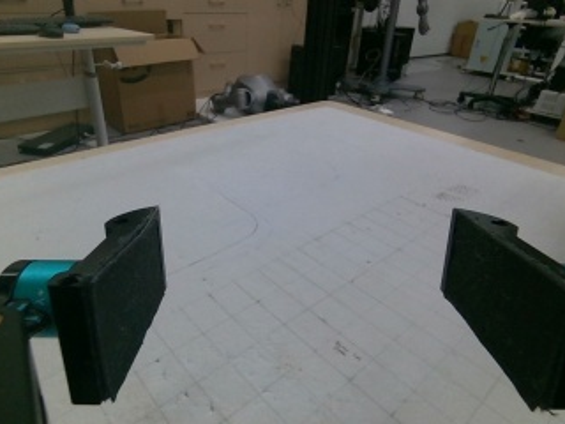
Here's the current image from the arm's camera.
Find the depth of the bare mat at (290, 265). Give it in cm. 26.9 cm
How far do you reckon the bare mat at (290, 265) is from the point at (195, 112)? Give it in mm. 2532 mm
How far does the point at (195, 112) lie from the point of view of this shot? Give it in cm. 261.7 cm
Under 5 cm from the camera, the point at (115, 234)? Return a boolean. False
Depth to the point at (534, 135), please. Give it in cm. 277.3 cm
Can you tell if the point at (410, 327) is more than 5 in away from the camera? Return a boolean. True
